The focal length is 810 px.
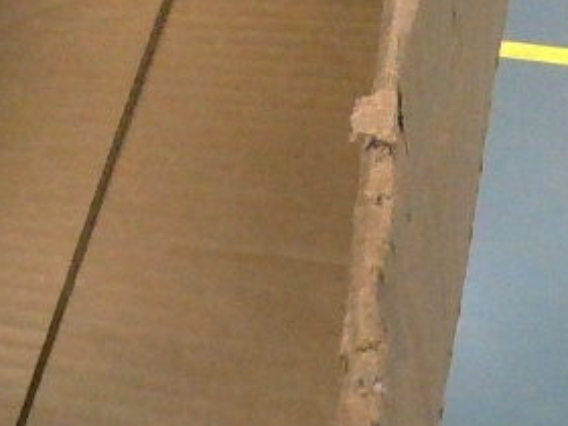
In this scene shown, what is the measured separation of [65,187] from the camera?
1.097 ft

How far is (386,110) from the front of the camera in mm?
85

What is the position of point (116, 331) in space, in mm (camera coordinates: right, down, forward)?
(-62, 44, 301)

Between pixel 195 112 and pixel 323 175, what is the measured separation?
64 millimetres

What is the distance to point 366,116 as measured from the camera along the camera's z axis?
0.083 m

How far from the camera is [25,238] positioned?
326mm

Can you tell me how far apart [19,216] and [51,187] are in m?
0.017

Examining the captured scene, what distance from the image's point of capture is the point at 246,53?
13.95 inches

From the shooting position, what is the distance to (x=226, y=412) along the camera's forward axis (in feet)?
0.912

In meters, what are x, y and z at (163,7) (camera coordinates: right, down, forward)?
(-0.053, -0.090, 0.369)

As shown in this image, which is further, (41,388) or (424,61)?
(41,388)

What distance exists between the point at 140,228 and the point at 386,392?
25.1 cm

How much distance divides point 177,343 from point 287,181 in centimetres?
7.7

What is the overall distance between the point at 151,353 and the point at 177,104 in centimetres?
11.0

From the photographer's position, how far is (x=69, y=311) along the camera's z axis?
308mm

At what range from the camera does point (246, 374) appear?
0.931 ft

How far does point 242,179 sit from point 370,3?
0.092 metres

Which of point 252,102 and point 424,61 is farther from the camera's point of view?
point 252,102

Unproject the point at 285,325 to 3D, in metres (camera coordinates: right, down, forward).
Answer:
(0.000, 0.041, 0.290)

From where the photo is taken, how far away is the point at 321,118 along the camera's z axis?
332 mm
